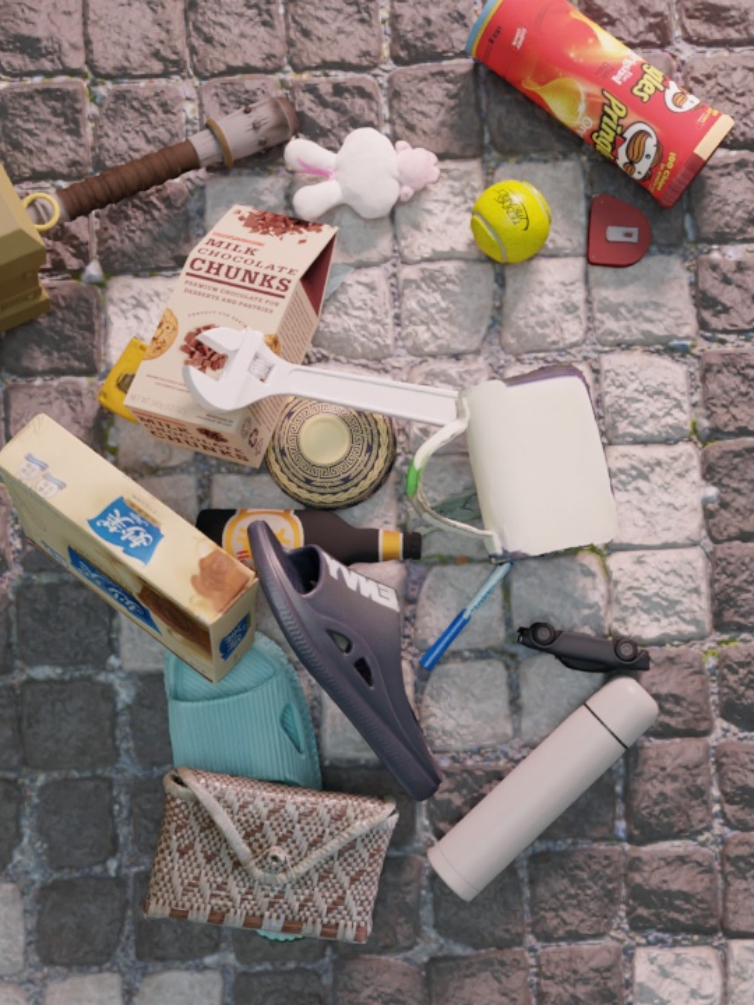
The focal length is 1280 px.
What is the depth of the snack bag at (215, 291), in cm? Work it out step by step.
Edges: (280, 213), (187, 447)
True size across the line of sight ≈ 20.2 cm
Size in the image = √((280 − 187)² + (447 − 213)²) = 252 px
Depth = focal length × true size ÷ size in the image = 1280 × 20.2 ÷ 252 = 102.6 cm
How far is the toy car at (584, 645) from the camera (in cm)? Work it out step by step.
Edges: (518, 638), (649, 663)
True size across the line of sight ≈ 11.1 cm
Size in the image = √((649 − 518)² + (663 − 638)²) = 133 px
Depth = focal length × true size ÷ size in the image = 1280 × 11.1 ÷ 133 = 106.8 cm
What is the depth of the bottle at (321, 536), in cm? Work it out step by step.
Edges: (202, 532), (421, 535)
True size across the line of sight ≈ 18.0 cm
Size in the image = √((421 − 202)² + (535 − 532)²) = 219 px
Depth = focal length × true size ÷ size in the image = 1280 × 18.0 ÷ 219 = 105.2 cm
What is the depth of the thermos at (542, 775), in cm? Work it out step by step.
Edges: (443, 882), (644, 688)
True size across the line of sight ≈ 23.0 cm
Size in the image = √((644 − 443)² + (882 − 688)²) = 279 px
Depth = focal length × true size ÷ size in the image = 1280 × 23.0 ÷ 279 = 105.5 cm
